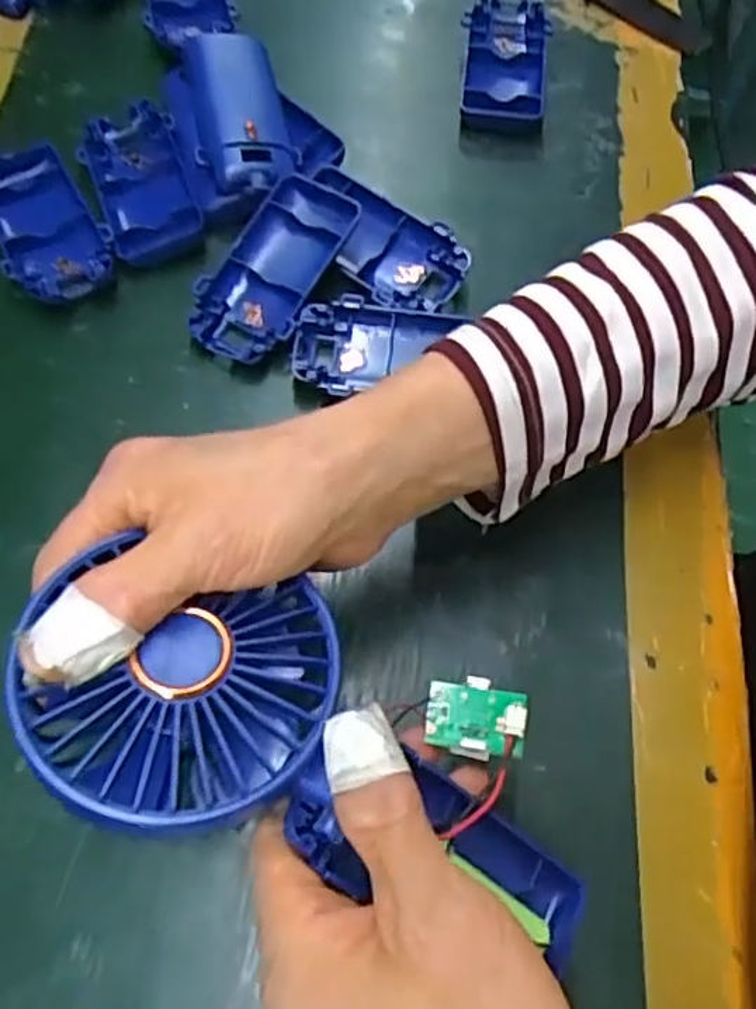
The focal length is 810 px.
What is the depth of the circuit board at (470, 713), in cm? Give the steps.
Edges: (425, 718), (528, 718)
Physical size ≈ 3.2 cm
Apparent size = 528 − 425 = 103 px
Distance = focal length × physical size / apparent size = 810 × 3.2 / 103 = 25.2 cm
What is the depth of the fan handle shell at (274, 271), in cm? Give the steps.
Edges: (320, 183), (216, 355)
Physical size ≈ 9.5 cm
Apparent size = √((320 − 216)² + (355 − 183)²) = 201 px
Distance = focal length × physical size / apparent size = 810 × 9.5 / 201 = 38.3 cm
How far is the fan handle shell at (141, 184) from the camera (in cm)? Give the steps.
Edges: (101, 117), (157, 266)
Physical size ≈ 7.9 cm
Apparent size = √((157 − 101)² + (266 − 117)²) = 159 px
Distance = focal length × physical size / apparent size = 810 × 7.9 / 159 = 40.2 cm
